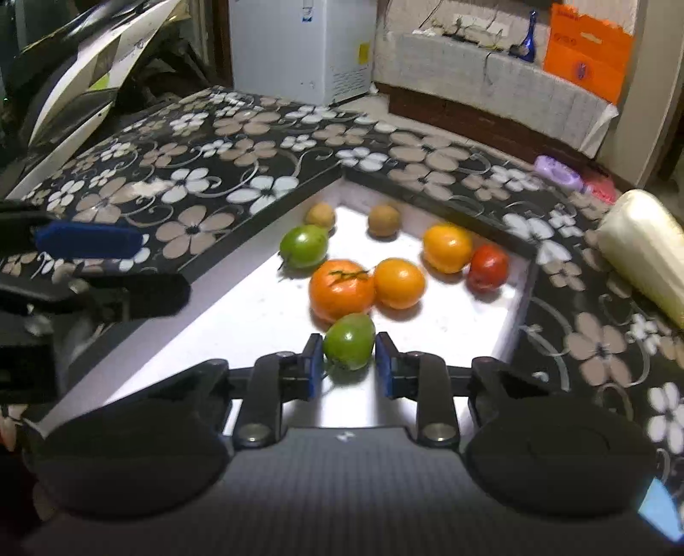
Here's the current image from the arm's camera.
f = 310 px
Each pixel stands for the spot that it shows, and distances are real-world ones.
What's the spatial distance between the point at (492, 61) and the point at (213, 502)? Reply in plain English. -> I get 168.4 cm.
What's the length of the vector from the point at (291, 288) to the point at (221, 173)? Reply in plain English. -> About 19.2 cm.
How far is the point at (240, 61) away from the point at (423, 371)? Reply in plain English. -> It's about 227.6 cm.
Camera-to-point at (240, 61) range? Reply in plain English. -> The point at (240, 61) sits about 173.6 cm away.
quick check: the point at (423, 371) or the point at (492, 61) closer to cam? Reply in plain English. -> The nearer one is the point at (423, 371).
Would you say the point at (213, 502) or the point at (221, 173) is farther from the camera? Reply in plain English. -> I'd go with the point at (221, 173).
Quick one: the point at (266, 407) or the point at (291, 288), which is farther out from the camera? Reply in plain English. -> The point at (291, 288) sits farther back.
